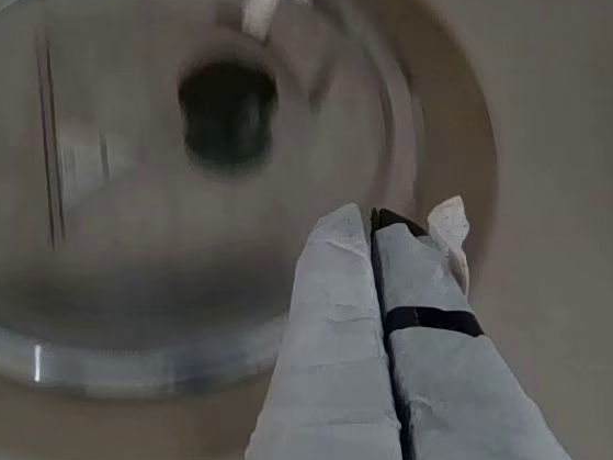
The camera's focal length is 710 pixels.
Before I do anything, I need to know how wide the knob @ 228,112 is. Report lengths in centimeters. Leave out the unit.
3.9

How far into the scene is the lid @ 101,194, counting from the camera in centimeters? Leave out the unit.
30.6

